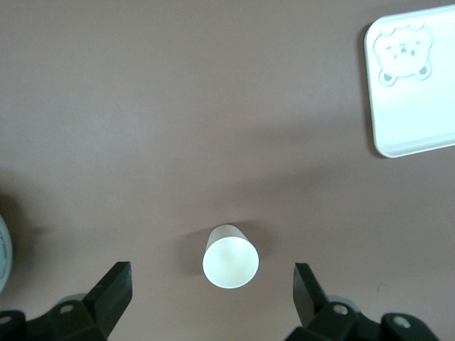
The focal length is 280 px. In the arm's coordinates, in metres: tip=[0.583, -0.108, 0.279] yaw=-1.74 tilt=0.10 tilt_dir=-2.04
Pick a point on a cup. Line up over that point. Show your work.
Cup: at (231, 257)
Spot straight below the gripper: (206, 191)
Gap right in the picture: about 0.031 m
Gap up in the picture: about -0.080 m
Picture right, in the arm's axes = (cos(yaw), sin(yaw)) = (cos(-1.74), sin(-1.74)) = (-0.168, -0.986)
Picture up, in the arm's axes = (-sin(yaw), cos(yaw)) = (0.986, -0.168)
Move = gap right * picture right + gap up * picture up = 0.031 * (-0.168, -0.986) + (-0.080) * (0.986, -0.168) = (-0.084, -0.017) m
Target = tip + move = (0.583, -0.108) + (-0.084, -0.017) = (0.499, -0.125) m
Distance to move = sqrt((-0.084)^2 + (-0.017)^2) = 0.086 m
Lined up already (within 0.02 m)? 0.086 >= 0.02, so no
